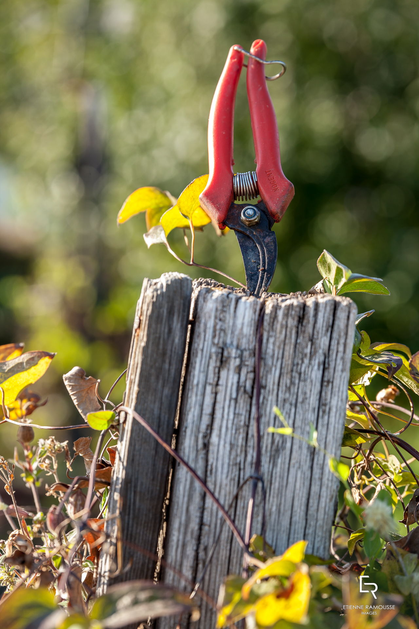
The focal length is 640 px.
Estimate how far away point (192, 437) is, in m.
0.374
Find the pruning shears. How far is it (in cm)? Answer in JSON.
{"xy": [248, 183], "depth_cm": 44.6}
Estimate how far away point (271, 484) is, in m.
0.365
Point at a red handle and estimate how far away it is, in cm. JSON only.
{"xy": [222, 141], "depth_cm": 44.3}
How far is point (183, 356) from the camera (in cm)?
39.0
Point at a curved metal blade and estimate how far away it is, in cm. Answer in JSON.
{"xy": [256, 248], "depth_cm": 45.7}
